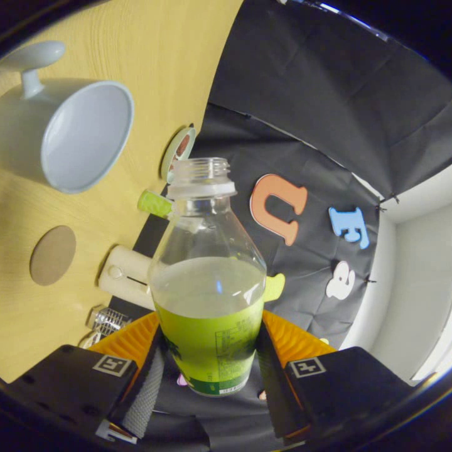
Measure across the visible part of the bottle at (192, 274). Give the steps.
True span ≈ 6.2 cm
Edges: (148, 271), (265, 281)
Span in pixels = √((265 - 148)² + (281 - 271)²) = 117 px
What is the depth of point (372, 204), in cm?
107.9
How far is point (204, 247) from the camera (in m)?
0.097
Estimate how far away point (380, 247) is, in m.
1.112
